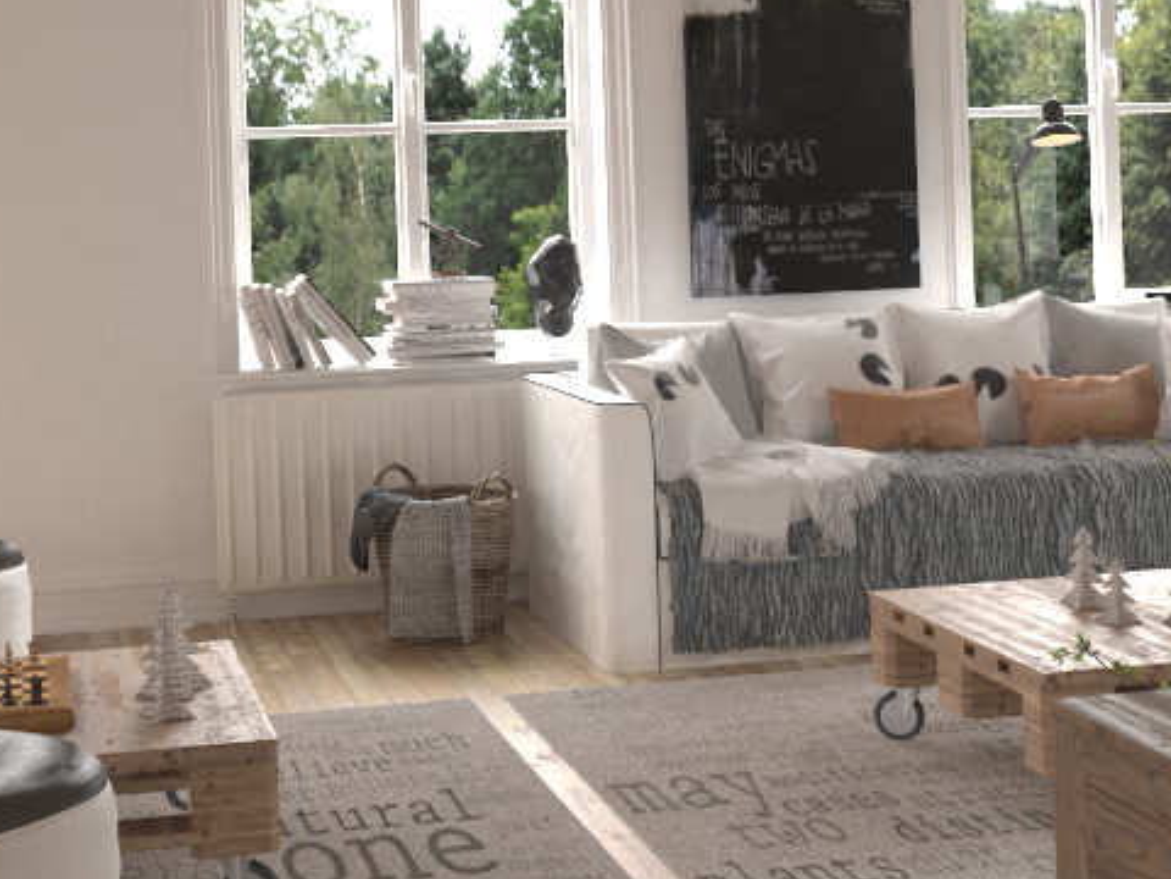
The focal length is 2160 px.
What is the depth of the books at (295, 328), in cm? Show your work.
Edges: (283, 288), (312, 367)
Physical size: about 23.5 cm
Size in the image = sqrt((312 - 283)^2 + (367 - 288)^2) = 84 px
Depth = focal length * physical size / size in the image = 2160 * 23.5 / 84 = 604.3 cm
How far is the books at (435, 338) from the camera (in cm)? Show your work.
Edges: (388, 339), (495, 337)
Physical size: about 30.2 cm
Size in the image = sqrt((495 - 388)^2 + (339 - 337)^2) = 107 px
Depth = focal length * physical size / size in the image = 2160 * 30.2 / 107 = 609.6 cm
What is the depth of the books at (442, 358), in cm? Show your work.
Edges: (389, 359), (495, 356)
Physical size: about 29.7 cm
Size in the image = sqrt((495 - 389)^2 + (359 - 356)^2) = 106 px
Depth = focal length * physical size / size in the image = 2160 * 29.7 / 106 = 605.2 cm
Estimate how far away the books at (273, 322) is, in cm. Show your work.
Edges: (254, 283), (284, 371)
Physical size: about 25.6 cm
Size in the image = sqrt((284 - 254)^2 + (371 - 283)^2) = 93 px
Depth = focal length * physical size / size in the image = 2160 * 25.6 / 93 = 594.6 cm
